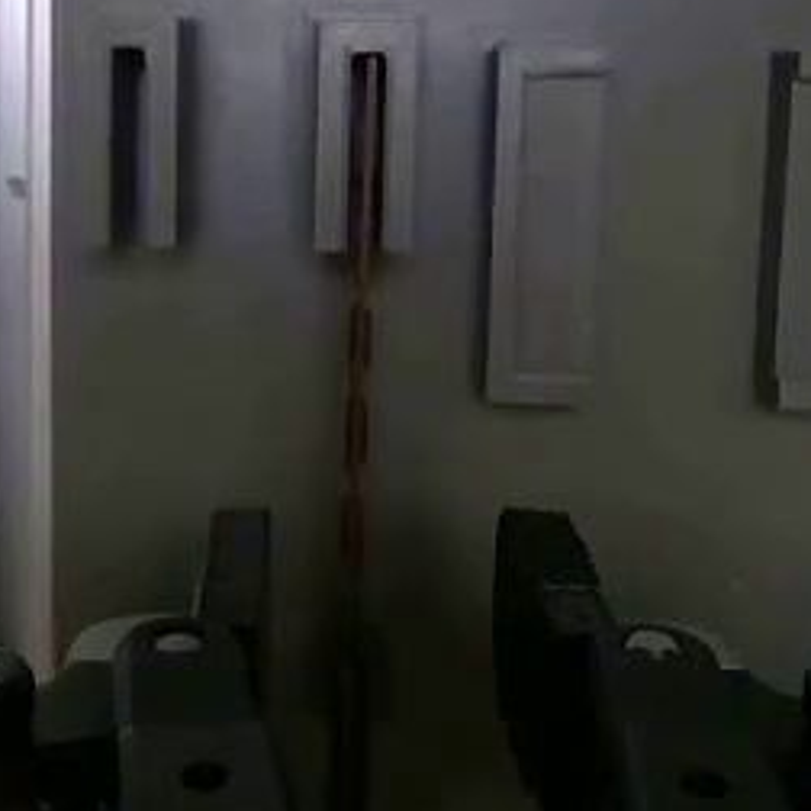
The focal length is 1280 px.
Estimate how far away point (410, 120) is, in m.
0.20
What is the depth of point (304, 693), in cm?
21.6
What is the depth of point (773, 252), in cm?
20.8
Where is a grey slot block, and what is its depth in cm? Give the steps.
Position in the image: (548, 85)
Opposite edges: (540, 403), (552, 46)
Size in pixels = sqrt((552 - 540)**2 + (403 - 46)**2) = 357 px
Real size ~ 5.7 cm
Depth = focal length * real size / size in pixels = 1280 * 5.7 / 357 = 20.4 cm
